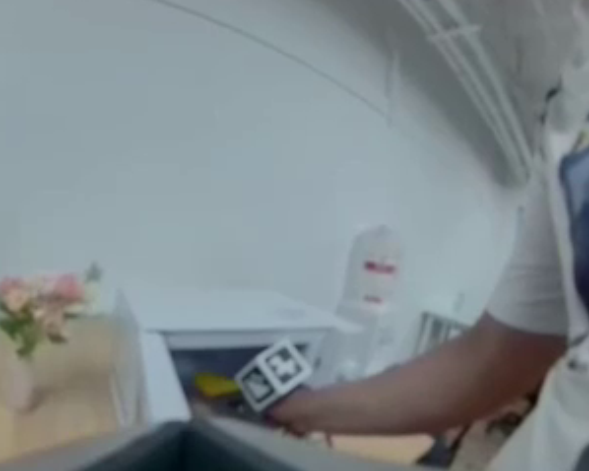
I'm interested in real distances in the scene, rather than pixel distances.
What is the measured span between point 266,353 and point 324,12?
209.3 centimetres

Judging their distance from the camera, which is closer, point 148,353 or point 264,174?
point 148,353

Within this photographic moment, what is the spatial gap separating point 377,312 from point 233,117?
4.306ft

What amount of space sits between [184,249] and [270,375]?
0.914 meters

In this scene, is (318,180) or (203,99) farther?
(318,180)

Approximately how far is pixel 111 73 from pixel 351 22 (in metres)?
1.705

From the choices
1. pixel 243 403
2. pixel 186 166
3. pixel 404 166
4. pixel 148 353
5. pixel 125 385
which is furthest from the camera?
pixel 404 166

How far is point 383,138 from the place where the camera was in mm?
2174

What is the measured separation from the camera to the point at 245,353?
2.131 feet

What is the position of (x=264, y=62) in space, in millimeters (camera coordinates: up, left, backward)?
(880, 101, -1454)

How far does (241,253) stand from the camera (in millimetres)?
1402

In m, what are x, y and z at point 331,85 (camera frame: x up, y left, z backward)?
(0.886, -0.258, -1.795)

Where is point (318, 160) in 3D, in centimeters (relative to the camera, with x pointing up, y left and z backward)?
(41.5, -13.9, -172.6)

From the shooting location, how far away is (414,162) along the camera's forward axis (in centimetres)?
250.4

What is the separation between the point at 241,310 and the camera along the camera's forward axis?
523mm

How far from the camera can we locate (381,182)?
2.168 metres

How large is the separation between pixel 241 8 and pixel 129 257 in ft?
4.438

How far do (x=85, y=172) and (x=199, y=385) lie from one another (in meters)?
0.867

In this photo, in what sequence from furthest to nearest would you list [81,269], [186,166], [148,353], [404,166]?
[404,166], [186,166], [81,269], [148,353]

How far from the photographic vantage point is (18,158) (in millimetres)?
718

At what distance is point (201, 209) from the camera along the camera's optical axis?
1245mm

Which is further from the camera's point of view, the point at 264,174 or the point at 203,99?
the point at 264,174

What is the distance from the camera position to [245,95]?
4.516ft
